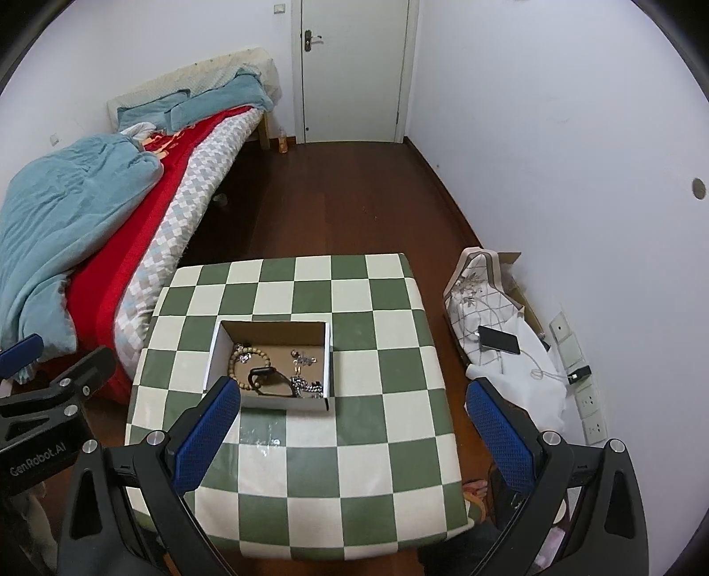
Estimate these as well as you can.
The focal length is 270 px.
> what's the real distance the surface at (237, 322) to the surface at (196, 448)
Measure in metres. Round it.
Looks like 0.34 metres.
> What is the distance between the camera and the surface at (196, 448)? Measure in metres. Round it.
Estimated at 0.07 metres.
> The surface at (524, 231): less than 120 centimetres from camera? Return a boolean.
True
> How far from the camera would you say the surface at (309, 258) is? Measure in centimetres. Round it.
Somewhere near 56 centimetres.
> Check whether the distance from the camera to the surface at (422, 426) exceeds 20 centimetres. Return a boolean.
True
